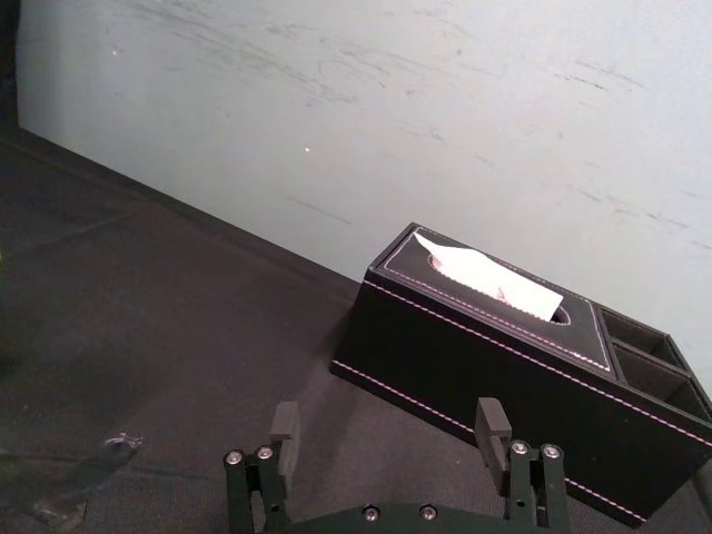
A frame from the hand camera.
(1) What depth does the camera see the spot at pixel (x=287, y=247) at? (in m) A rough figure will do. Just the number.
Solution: 0.80
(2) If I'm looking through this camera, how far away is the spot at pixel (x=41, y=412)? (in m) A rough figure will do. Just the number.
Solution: 0.24
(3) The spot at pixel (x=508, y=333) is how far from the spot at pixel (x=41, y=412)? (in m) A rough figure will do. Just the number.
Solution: 0.28
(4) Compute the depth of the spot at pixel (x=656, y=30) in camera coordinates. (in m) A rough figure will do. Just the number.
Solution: 0.52
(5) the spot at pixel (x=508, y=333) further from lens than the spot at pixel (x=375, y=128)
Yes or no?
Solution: no
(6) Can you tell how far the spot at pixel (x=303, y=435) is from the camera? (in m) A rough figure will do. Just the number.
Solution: 0.28
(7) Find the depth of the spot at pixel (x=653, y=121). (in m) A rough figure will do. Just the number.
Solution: 0.56
